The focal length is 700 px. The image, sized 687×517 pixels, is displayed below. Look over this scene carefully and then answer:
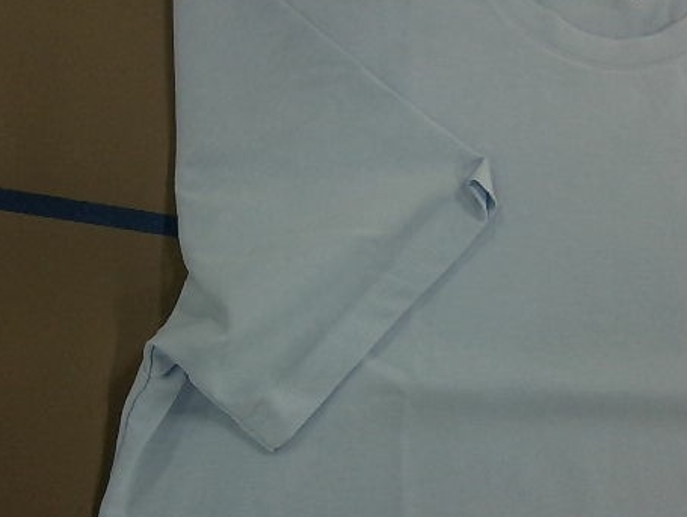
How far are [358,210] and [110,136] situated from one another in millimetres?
122

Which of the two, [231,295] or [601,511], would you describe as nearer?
[231,295]

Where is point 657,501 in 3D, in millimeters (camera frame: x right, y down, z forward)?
(157, 122, 360)

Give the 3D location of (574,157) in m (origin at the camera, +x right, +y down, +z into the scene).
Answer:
(0.122, -0.053, 0.384)

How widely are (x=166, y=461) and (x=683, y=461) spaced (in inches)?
10.19

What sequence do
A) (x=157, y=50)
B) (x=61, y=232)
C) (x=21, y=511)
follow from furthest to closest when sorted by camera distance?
1. (x=157, y=50)
2. (x=61, y=232)
3. (x=21, y=511)

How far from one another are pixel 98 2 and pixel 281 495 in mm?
246

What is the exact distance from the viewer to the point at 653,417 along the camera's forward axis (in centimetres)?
36.7

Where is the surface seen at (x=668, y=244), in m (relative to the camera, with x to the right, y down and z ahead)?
(0.172, -0.007, 0.388)

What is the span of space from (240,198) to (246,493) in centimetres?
13.5

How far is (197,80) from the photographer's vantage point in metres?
0.34

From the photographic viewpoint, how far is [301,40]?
0.36 m

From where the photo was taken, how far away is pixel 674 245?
0.39 meters

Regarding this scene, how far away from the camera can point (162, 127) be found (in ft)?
1.08

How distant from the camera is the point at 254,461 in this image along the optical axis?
31.0 cm

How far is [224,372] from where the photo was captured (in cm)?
30.4

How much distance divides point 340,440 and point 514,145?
0.18 meters

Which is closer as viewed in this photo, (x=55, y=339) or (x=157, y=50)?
(x=55, y=339)

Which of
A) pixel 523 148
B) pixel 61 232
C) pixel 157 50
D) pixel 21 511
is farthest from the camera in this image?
pixel 523 148

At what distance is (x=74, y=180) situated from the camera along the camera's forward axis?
1.031ft

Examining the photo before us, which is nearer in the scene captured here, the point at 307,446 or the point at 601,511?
the point at 307,446

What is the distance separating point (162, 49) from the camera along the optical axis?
33.6 centimetres

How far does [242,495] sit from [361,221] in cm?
13.9
